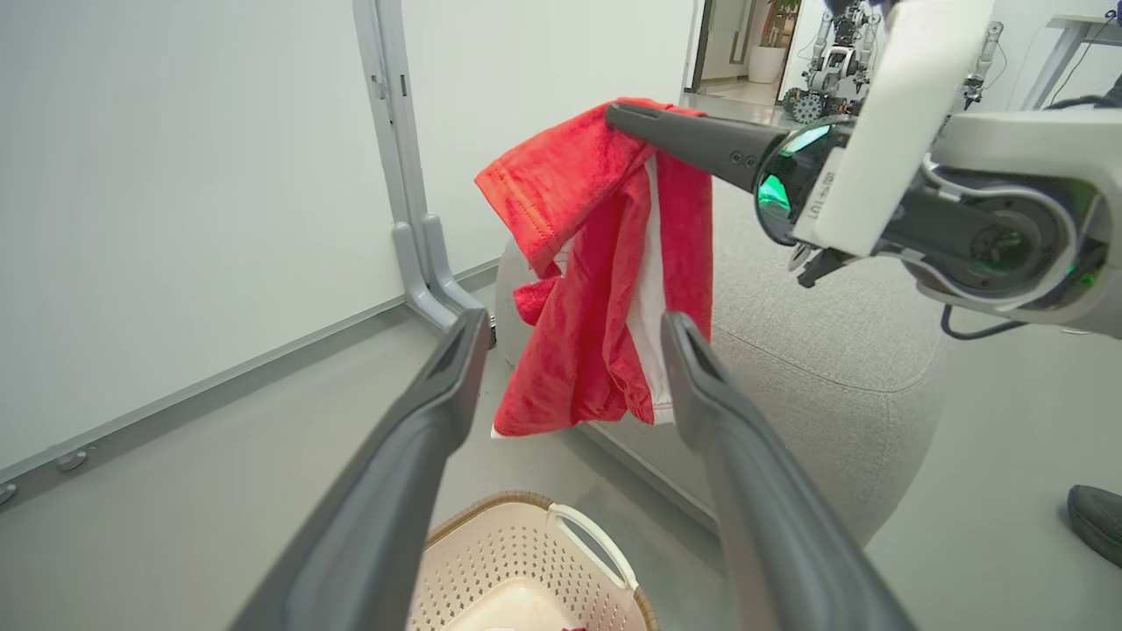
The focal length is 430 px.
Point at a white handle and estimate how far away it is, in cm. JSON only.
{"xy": [625, 581], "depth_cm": 39.6}
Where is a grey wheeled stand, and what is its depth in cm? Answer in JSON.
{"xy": [434, 292], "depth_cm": 94.1}
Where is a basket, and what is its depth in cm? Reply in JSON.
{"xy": [512, 577], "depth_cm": 50.8}
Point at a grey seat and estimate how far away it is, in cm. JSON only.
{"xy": [827, 349], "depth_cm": 39.7}
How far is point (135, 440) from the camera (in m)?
0.668
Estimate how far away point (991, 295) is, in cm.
14.1
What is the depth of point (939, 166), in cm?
14.4
